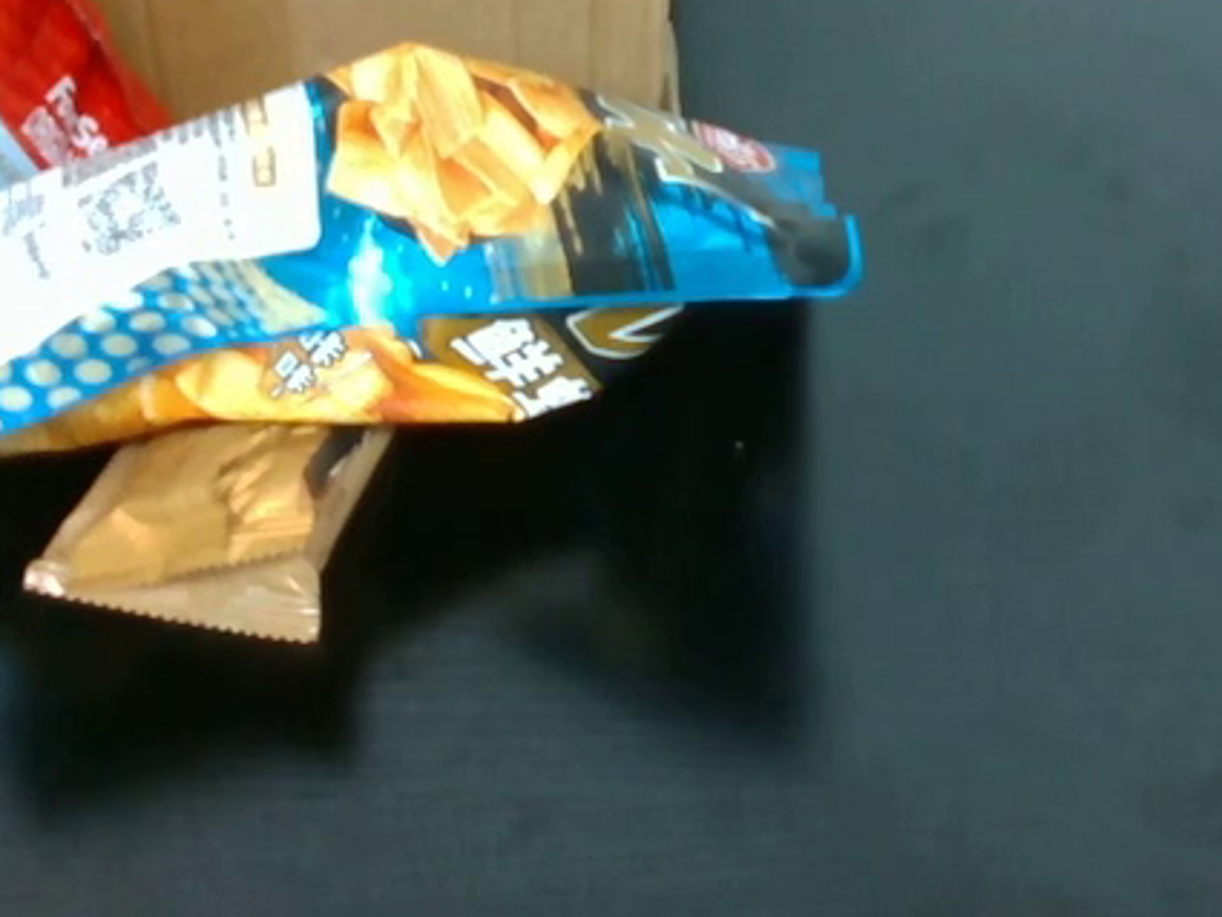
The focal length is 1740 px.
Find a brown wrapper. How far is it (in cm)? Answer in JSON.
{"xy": [211, 524], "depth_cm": 36.2}
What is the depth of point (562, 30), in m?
0.449
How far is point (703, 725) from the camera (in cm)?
36.3
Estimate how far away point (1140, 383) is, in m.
0.442
